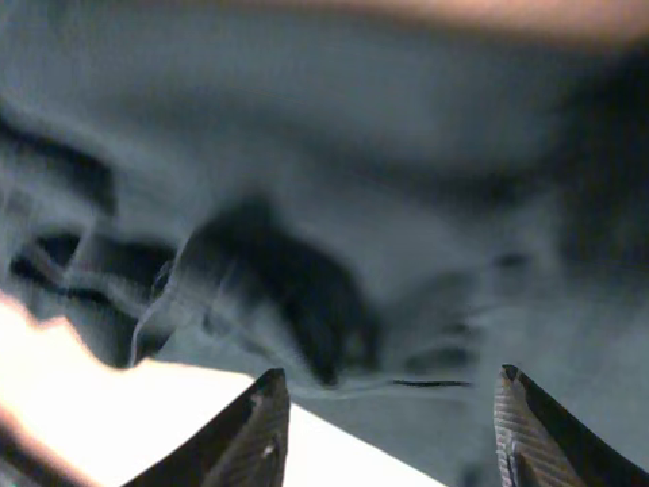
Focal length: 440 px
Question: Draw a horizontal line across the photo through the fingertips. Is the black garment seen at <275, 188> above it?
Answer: yes

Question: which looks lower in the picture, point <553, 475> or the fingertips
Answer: point <553, 475>

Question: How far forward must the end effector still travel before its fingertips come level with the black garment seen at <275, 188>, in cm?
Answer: 8.3

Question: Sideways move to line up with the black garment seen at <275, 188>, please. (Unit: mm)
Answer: left: 43

